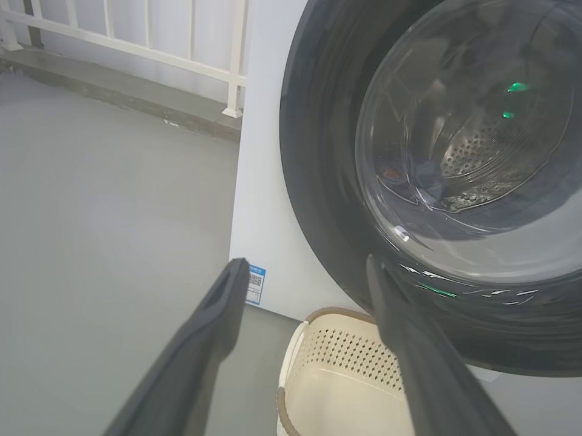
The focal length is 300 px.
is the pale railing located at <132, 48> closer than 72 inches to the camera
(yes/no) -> Yes
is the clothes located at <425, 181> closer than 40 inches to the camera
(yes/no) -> Yes
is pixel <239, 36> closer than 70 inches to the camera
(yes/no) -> Yes
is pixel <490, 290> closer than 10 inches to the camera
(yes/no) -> No
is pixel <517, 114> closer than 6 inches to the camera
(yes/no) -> No
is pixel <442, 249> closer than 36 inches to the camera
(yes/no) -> Yes
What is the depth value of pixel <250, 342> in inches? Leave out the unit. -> 22.7
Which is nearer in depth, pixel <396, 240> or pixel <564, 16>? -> pixel <564, 16>
